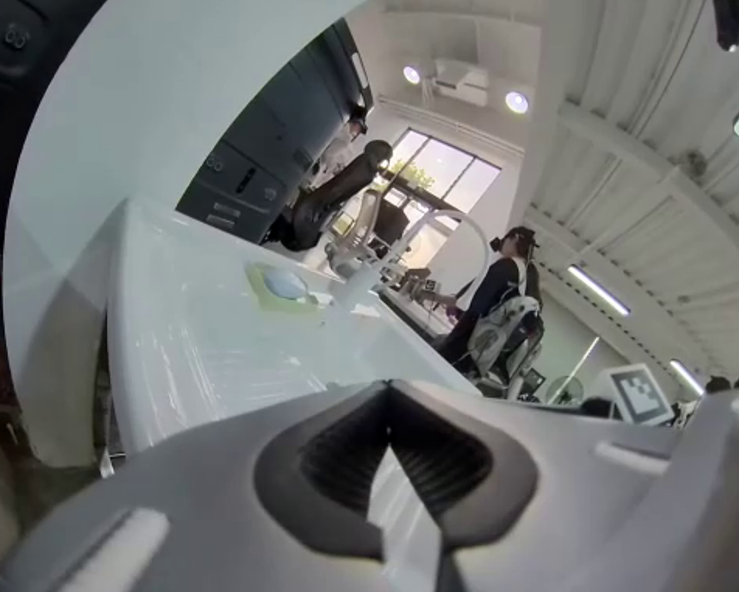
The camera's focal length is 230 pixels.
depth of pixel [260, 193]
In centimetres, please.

64.7

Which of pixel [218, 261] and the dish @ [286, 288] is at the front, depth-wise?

pixel [218, 261]

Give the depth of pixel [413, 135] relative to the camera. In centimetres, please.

569.5

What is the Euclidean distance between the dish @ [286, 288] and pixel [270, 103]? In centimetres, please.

48.9

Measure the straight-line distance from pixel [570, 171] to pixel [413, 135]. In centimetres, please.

517.6

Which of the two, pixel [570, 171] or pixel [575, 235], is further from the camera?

pixel [575, 235]

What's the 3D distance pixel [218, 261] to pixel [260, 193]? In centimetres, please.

46.7

